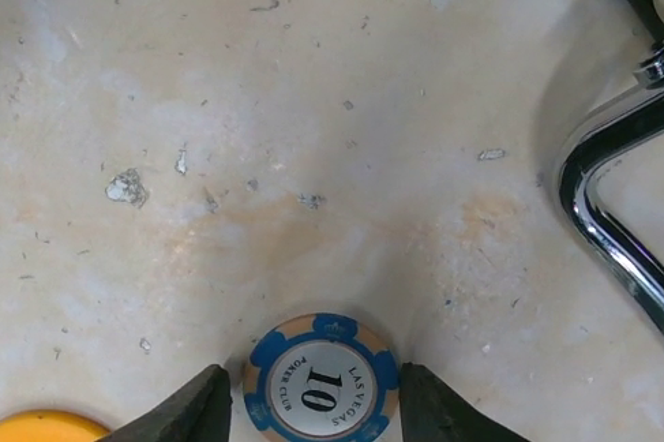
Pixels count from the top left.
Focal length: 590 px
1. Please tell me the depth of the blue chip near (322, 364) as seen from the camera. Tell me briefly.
Depth: 15 centimetres.
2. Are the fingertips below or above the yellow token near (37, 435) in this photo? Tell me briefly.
In the photo, the fingertips are above the yellow token near (37, 435).
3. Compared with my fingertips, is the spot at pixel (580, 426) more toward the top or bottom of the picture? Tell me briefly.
The spot at pixel (580, 426) is nearer the bottom of the picture than the fingertips.
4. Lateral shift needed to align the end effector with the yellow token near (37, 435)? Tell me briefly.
Roughly 7 centimetres to the left.
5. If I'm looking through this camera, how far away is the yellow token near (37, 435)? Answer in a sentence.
I'd say 15 centimetres.
